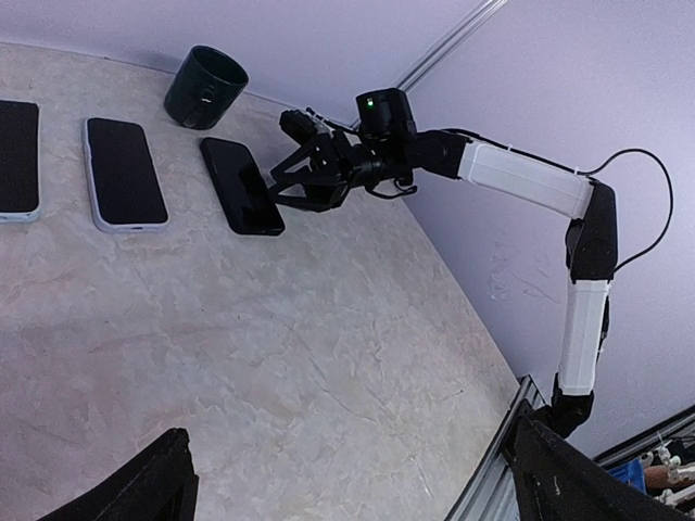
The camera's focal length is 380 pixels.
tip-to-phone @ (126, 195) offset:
0.204 m to the left; 0.005 m up; 0.243 m forward
